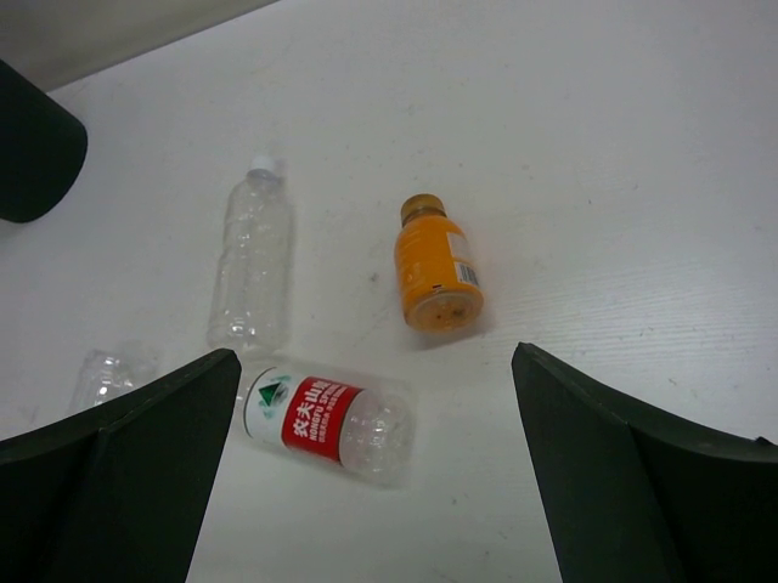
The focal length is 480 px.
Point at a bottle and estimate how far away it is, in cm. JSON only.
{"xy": [441, 296], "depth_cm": 35.1}
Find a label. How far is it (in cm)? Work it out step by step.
Pixel: (296, 412)
Edge pixels: (289, 447), (309, 377)
Apparent span = √((309 - 289)² + (447 - 377)²) = 73 px
Physical span ≈ 5.6 cm
Depth = focal length · physical span / apparent span = 480 · 5.6 / 73 = 36.8 cm
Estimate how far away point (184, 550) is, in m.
0.111
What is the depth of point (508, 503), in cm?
35.5
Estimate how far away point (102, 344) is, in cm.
56.1
